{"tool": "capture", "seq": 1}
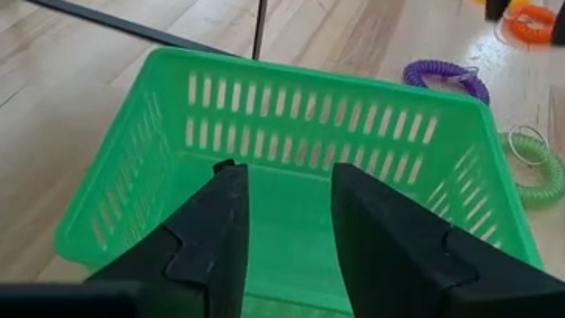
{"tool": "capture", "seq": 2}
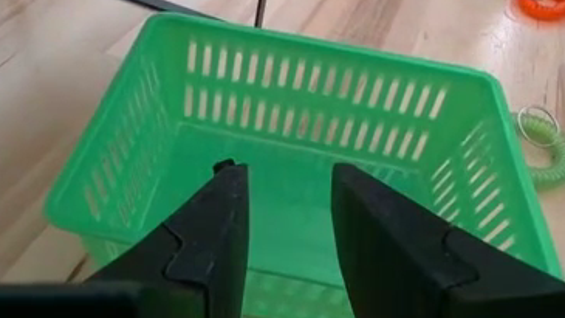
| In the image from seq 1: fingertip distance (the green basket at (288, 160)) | 147 mm. |
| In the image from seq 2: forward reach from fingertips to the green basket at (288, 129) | 131 mm. |
